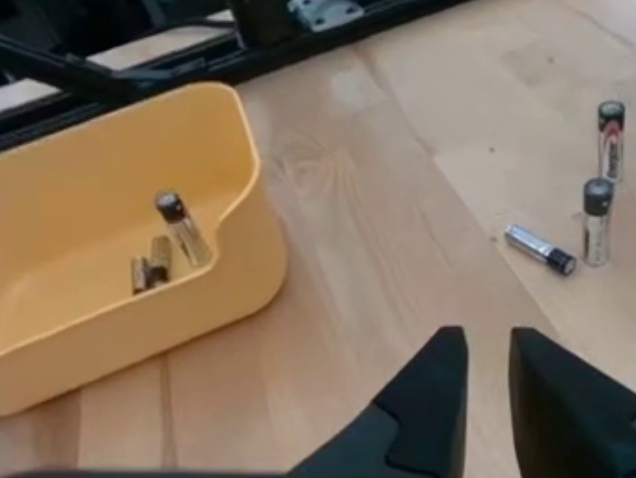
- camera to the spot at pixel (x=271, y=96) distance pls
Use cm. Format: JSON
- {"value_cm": 52.8}
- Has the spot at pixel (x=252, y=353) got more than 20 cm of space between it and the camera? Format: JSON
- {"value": true}
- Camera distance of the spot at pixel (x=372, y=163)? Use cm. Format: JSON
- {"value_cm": 41.7}
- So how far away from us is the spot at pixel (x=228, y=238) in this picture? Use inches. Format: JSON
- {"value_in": 11.9}
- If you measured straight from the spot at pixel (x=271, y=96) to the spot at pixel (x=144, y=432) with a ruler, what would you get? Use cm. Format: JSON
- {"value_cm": 30.6}
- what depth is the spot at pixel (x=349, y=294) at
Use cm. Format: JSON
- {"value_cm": 33.5}
